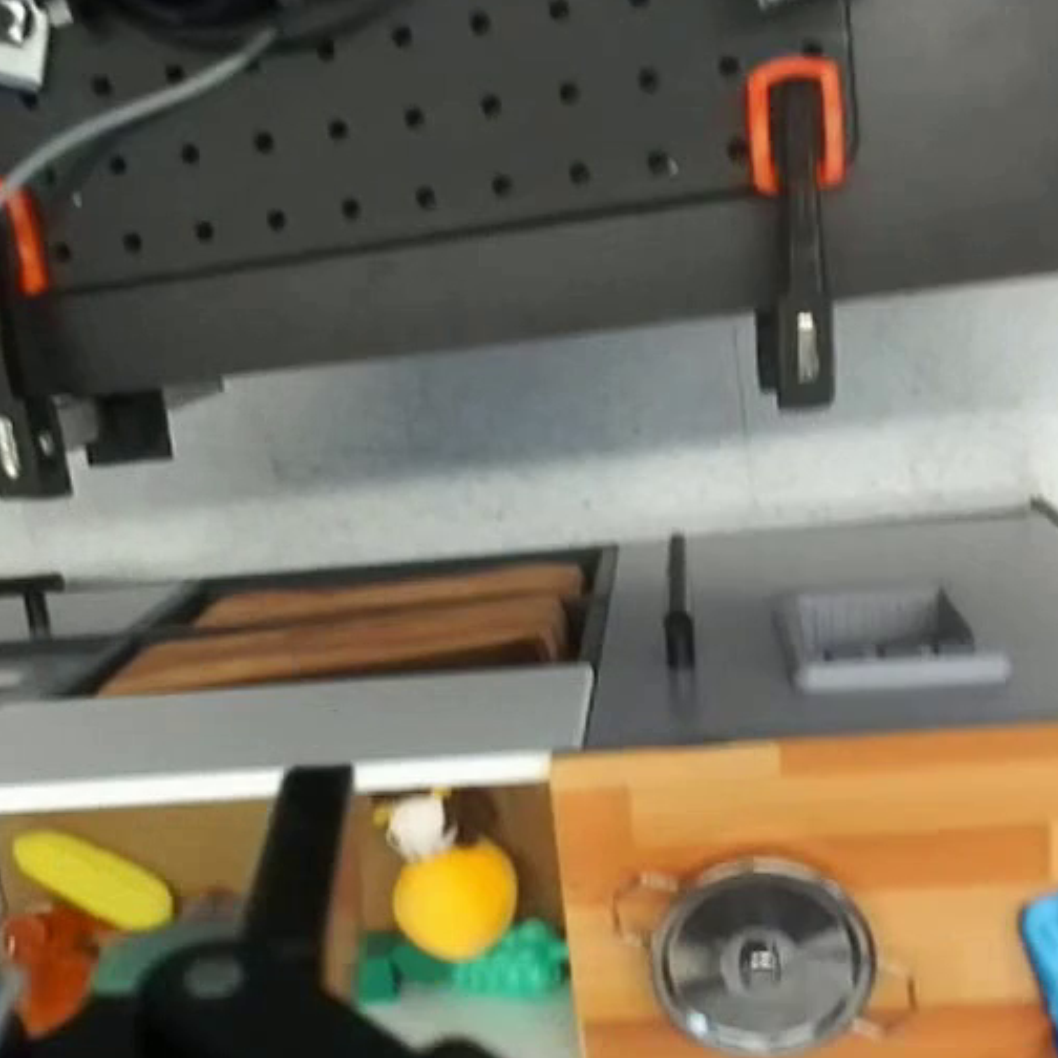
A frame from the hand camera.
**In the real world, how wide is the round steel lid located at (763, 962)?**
About 3.9 inches

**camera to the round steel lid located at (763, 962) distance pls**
About 28.1 inches

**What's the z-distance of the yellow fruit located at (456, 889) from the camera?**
About 30.4 inches

